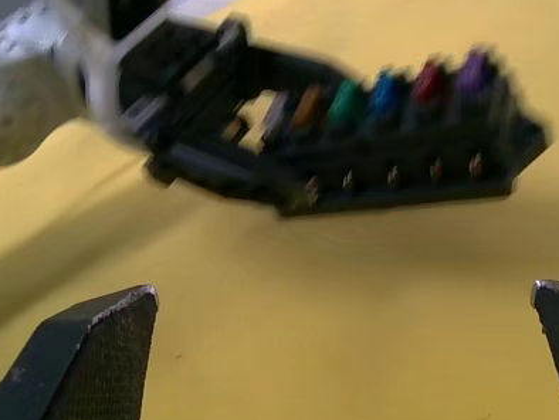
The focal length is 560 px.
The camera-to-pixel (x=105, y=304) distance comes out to 3.4 in.
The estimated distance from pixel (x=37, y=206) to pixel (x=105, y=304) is 12.6 in.
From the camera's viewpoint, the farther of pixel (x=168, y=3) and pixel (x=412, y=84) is pixel (x=168, y=3).
